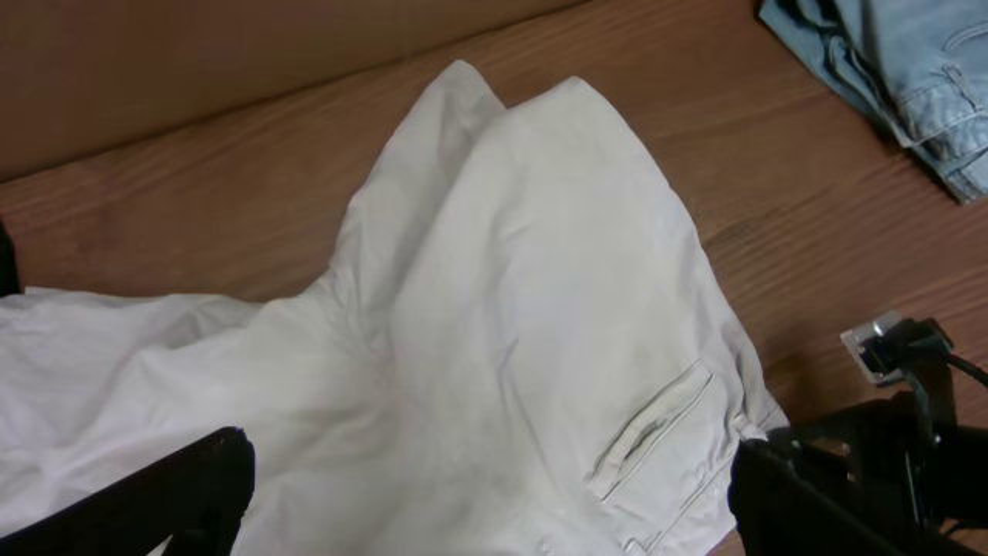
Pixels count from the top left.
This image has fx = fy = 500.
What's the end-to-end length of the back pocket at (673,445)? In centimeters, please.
My estimate is 14.2 centimeters.
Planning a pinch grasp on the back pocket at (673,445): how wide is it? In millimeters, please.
I'd say 80 millimeters.
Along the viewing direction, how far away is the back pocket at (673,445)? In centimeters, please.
About 41.6 centimeters from the camera.
